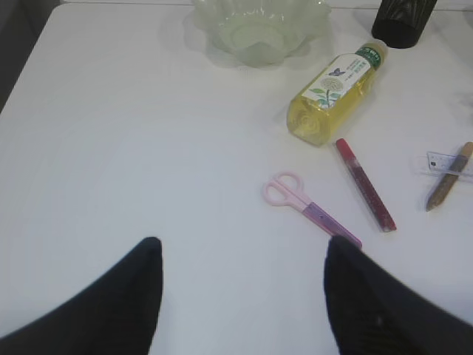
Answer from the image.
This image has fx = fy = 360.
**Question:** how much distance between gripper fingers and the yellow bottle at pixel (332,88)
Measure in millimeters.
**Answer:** 366 millimeters in a straight line.

